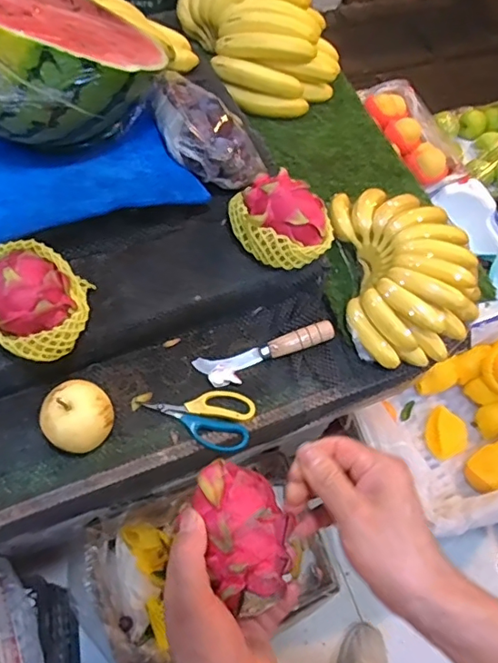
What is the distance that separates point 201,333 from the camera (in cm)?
70.1

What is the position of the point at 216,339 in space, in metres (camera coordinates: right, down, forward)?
(-0.043, 0.010, 0.700)

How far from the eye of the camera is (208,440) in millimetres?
638

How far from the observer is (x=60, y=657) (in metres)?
1.180

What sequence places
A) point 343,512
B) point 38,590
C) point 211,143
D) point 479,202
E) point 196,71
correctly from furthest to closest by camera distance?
point 479,202
point 38,590
point 196,71
point 211,143
point 343,512

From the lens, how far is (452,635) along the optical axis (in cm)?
32.5

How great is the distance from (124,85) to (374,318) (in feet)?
1.276

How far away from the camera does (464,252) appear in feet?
2.282

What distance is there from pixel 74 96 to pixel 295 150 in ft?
1.419

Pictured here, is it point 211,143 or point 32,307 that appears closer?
point 32,307

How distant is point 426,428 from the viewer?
1169mm

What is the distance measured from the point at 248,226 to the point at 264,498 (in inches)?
14.04

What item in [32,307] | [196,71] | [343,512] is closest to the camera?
[343,512]

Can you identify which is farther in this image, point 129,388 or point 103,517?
point 103,517

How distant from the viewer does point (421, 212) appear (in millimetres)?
766

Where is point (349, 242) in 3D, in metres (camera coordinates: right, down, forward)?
(0.139, -0.124, 0.745)

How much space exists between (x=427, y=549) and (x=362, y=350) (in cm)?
36.7

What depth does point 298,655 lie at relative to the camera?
1317 mm

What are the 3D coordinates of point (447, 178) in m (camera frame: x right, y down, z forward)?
(0.498, -0.384, 1.360)

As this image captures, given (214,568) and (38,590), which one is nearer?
(214,568)

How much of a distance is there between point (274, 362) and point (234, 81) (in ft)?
1.557

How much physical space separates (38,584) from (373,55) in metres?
2.174

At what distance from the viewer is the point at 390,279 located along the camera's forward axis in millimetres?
685
